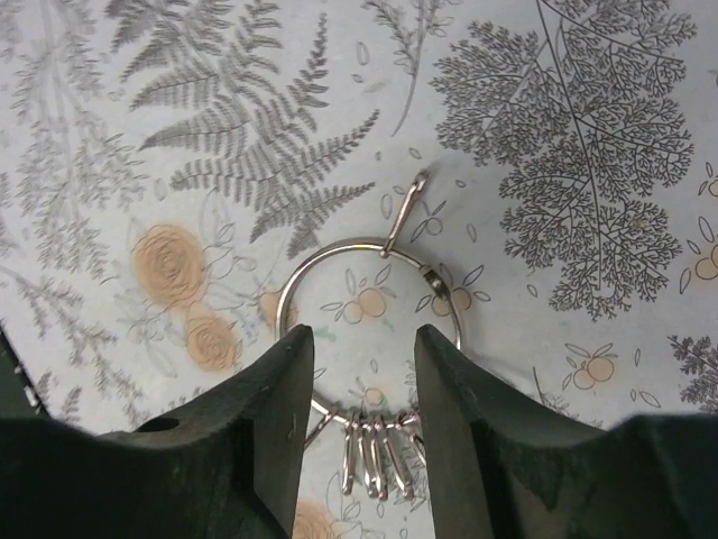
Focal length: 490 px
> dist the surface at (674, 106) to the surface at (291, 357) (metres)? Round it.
About 0.16m
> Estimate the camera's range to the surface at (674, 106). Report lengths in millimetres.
About 166mm
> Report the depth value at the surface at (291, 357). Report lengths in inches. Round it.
About 4in
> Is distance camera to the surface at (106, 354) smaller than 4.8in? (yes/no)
No
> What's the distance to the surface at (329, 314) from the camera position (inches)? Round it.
About 8in
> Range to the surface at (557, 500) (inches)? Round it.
About 2in
